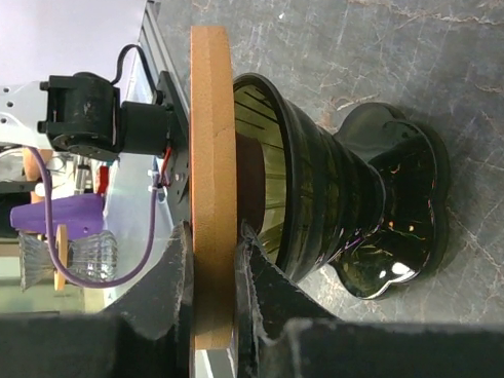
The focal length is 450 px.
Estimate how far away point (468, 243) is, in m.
0.182
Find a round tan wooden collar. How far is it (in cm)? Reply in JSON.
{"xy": [210, 114], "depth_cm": 11.6}
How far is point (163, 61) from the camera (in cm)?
63.0
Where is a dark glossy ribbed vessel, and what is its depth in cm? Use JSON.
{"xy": [356, 182], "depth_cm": 18.5}
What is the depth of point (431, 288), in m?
0.197
